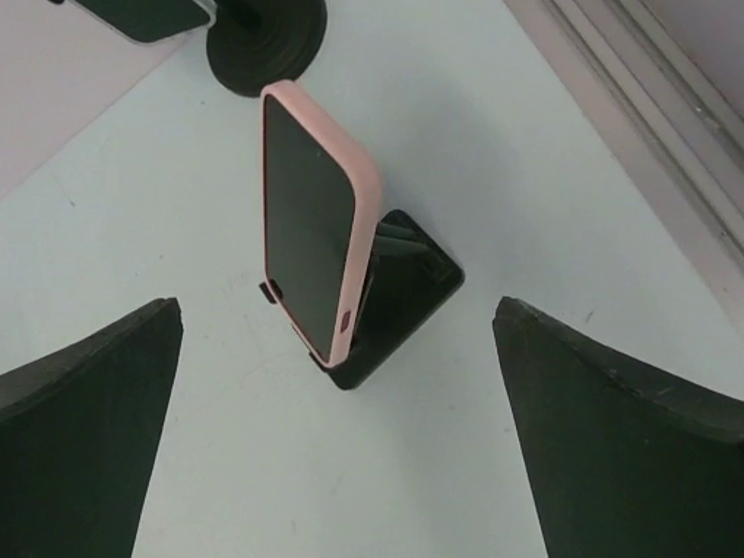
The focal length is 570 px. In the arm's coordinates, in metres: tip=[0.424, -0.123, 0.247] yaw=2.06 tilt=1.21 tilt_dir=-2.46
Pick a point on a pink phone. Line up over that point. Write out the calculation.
Pink phone: at (306, 219)
Where the gripper would land: (515, 364)
Error right in the image ≈ -0.058 m
Error up in the image ≈ 0.057 m
Image right, in the arm's axes = (cos(yaw), sin(yaw)) = (cos(2.06), sin(2.06)) = (-0.470, 0.883)
Image up, in the arm's axes = (-sin(yaw), cos(yaw)) = (-0.883, -0.470)
Move = error right × image right + error up × image up = -0.058 × (-0.470, 0.883) + 0.057 × (-0.883, -0.470) = (-0.023, -0.078) m
Target = tip + move = (0.424, -0.123) + (-0.023, -0.078) = (0.401, -0.201) m
Distance to move = √((-0.023)² + (-0.078)²) = 0.081 m
Lined up before the move (within 0.02 m)? 0.081 ≥ 0.02, so no
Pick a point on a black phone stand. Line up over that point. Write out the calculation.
Black phone stand: at (405, 284)
Where the gripper would land: (515, 364)
Error right in the image ≈ -0.063 m
Error up in the image ≈ 0.054 m
Image right, in the arm's axes = (cos(yaw), sin(yaw)) = (cos(2.06), sin(2.06)) = (-0.470, 0.883)
Image up, in the arm's axes = (-sin(yaw), cos(yaw)) = (-0.883, -0.470)
Move = error right × image right + error up × image up = -0.063 × (-0.470, 0.883) + 0.054 × (-0.883, -0.470) = (-0.018, -0.081) m
Target = tip + move = (0.424, -0.123) + (-0.018, -0.081) = (0.406, -0.204) m
Distance to move = √((-0.018)² + (-0.081)²) = 0.083 m
Lined up before the move (within 0.02 m)? 0.083 ≥ 0.02, so no
